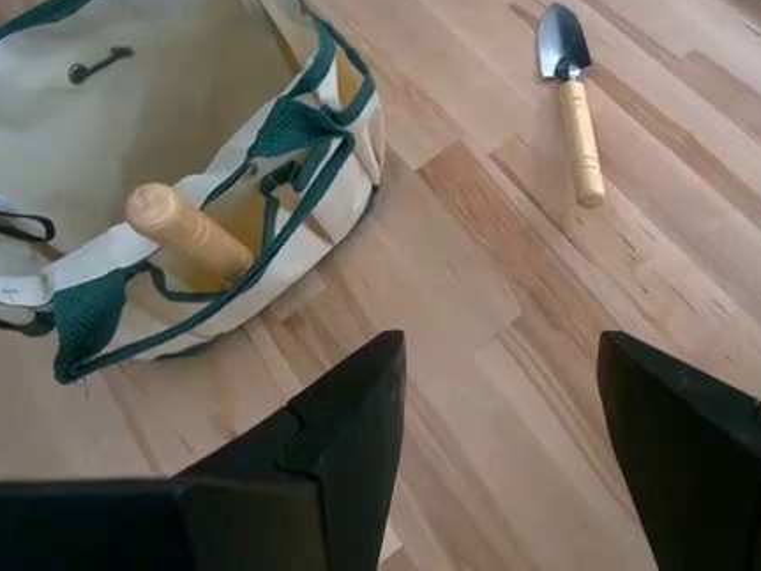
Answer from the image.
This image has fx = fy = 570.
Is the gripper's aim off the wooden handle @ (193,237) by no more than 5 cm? Nope
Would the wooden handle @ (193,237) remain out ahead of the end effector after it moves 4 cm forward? Yep
